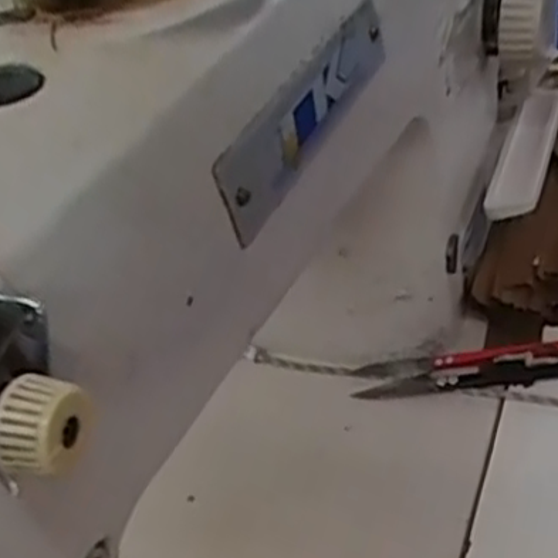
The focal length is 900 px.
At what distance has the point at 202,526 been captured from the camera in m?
0.374

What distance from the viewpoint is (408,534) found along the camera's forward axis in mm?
362

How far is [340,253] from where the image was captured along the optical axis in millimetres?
396

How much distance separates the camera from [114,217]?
186 mm

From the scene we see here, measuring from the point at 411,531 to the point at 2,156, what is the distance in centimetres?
24.7

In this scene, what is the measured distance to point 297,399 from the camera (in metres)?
0.426

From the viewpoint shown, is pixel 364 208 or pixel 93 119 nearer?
pixel 93 119

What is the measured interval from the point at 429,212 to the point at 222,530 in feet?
0.525

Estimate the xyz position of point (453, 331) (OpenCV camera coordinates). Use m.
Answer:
(0.084, 0.025, 0.429)

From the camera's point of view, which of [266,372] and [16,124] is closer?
[16,124]

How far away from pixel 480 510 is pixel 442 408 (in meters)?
0.062

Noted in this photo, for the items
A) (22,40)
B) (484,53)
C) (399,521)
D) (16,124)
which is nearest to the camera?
(16,124)

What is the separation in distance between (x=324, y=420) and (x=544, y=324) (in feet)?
0.390

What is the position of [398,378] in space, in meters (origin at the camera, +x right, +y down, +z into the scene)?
(0.057, 0.047, 0.425)

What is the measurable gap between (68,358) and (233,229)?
0.062 meters

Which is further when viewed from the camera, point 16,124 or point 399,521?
point 399,521

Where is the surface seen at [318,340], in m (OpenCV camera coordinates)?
(0.019, 0.029, 0.433)

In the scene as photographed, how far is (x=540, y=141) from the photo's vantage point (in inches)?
17.69

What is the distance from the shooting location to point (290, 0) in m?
0.247

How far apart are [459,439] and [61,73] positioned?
0.844 ft

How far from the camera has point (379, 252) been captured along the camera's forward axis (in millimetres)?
389

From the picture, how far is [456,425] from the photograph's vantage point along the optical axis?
0.400 m

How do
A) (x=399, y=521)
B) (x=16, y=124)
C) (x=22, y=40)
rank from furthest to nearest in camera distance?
(x=399, y=521) > (x=22, y=40) > (x=16, y=124)
